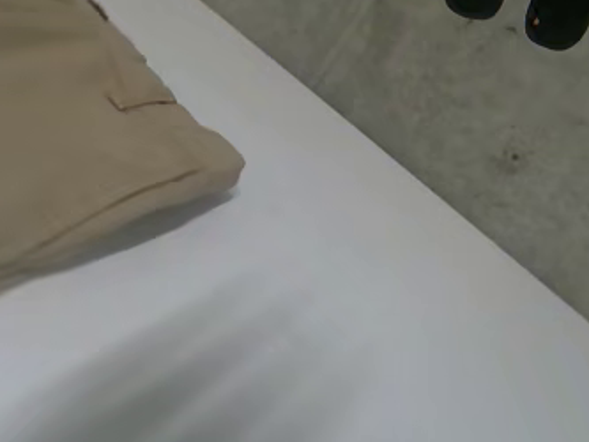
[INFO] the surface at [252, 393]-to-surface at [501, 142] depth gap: 31.6 cm
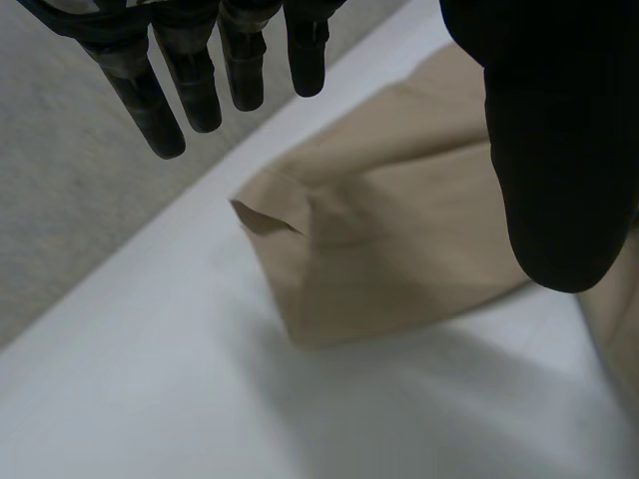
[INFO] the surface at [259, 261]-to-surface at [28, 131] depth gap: 9.4 cm
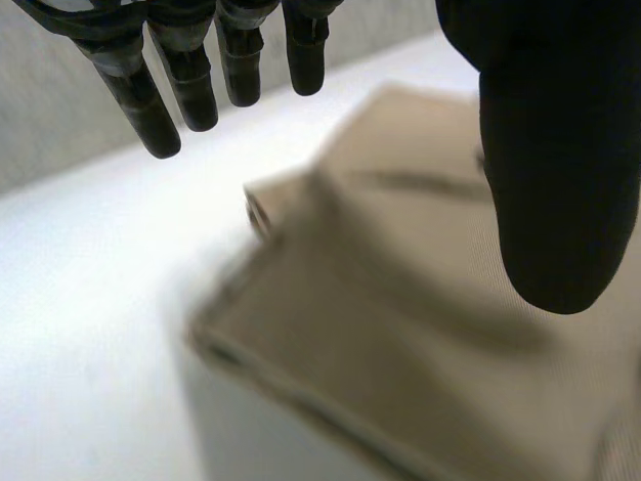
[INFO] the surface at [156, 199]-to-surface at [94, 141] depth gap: 13.5 cm
